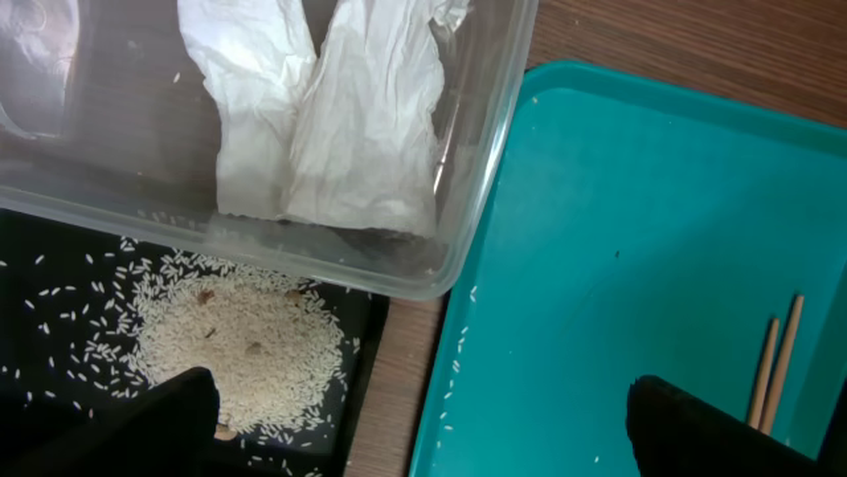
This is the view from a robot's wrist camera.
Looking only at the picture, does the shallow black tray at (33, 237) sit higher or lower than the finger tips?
In the picture, the shallow black tray at (33, 237) appears higher than the finger tips.
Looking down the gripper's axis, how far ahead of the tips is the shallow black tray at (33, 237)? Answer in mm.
Estimated 178 millimetres.
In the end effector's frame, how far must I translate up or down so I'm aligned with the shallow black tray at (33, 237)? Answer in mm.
The gripper should go 49 millimetres down.
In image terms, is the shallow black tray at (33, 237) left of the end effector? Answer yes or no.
yes
